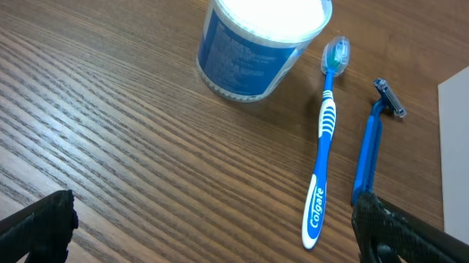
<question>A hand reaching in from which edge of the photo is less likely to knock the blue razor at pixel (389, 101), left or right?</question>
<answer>left</answer>
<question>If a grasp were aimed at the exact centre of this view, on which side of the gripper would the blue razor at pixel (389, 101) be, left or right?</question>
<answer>right</answer>
